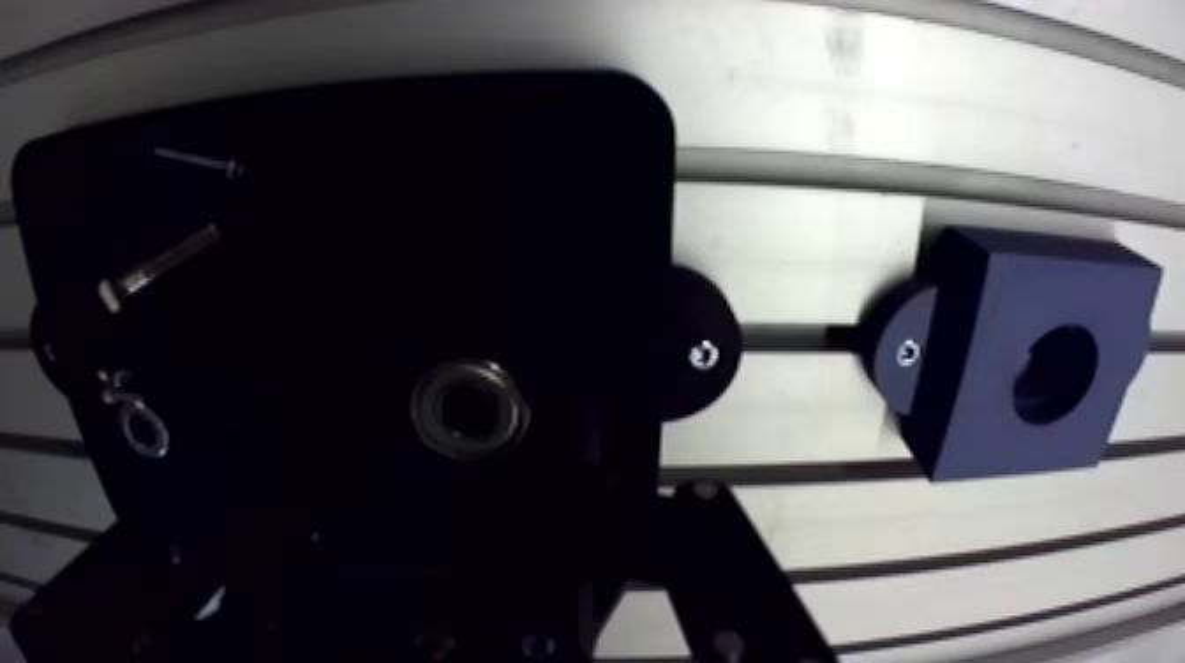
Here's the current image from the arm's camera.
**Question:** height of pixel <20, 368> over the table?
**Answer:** 0 mm

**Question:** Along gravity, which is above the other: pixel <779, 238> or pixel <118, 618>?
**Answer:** pixel <118, 618>

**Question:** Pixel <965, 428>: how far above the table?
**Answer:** 24 mm

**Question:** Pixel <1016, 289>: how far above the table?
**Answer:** 23 mm

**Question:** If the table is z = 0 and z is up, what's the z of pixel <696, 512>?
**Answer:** 80 mm

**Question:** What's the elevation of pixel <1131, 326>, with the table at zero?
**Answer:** 24 mm

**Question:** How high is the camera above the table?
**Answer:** 173 mm

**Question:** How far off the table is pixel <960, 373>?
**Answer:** 23 mm

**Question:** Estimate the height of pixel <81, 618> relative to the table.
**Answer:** 119 mm

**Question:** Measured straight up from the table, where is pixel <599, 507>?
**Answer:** 75 mm

